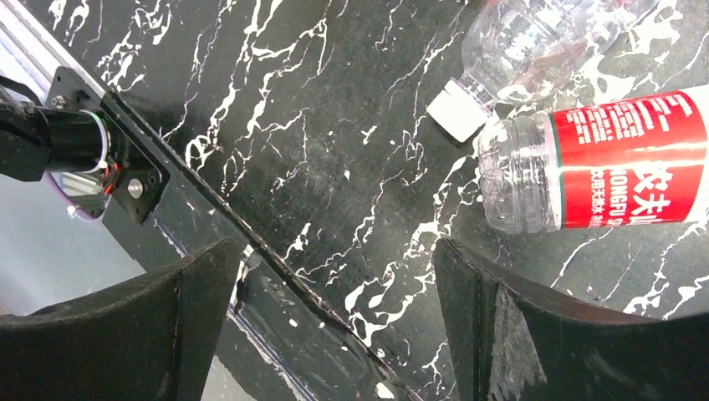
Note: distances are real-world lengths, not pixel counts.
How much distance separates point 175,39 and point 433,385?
0.371 metres

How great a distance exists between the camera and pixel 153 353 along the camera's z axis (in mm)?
86

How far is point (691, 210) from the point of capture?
0.510 feet

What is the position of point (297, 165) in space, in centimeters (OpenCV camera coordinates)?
(-4.7, -3.1, 29.6)

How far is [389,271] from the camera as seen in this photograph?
27.3cm

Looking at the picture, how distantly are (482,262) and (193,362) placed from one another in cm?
9.3

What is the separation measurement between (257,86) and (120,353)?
265 millimetres

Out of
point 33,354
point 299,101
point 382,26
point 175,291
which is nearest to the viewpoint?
point 33,354

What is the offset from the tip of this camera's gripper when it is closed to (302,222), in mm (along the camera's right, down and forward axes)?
(-35, -2, 150)

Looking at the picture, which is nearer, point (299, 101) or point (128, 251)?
point (299, 101)

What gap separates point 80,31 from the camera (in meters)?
0.387

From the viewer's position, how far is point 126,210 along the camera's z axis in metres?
0.384

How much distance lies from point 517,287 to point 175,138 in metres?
0.344

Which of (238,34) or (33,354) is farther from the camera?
(238,34)

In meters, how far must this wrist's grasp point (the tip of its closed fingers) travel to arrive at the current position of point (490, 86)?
0.117

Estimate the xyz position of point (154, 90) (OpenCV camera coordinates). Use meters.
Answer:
(-0.197, -0.111, 0.352)

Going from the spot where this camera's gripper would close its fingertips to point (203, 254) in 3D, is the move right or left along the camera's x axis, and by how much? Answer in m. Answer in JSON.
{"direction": "left", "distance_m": 0.042}

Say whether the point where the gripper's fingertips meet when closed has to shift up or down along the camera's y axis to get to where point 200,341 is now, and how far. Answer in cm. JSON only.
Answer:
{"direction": "down", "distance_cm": 2.6}

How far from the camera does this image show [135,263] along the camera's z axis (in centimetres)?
39.3

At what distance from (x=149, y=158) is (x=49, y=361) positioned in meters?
0.349

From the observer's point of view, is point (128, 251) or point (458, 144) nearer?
point (458, 144)

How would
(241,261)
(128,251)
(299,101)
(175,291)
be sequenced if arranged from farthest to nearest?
1. (128,251)
2. (241,261)
3. (299,101)
4. (175,291)

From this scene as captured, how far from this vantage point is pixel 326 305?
11.86 inches

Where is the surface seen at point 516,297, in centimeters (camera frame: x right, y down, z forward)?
(3.7, 2.1, 8.2)

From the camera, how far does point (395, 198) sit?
0.869 ft

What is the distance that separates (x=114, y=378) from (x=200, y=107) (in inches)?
11.86

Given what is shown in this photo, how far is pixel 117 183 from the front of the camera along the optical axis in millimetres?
385
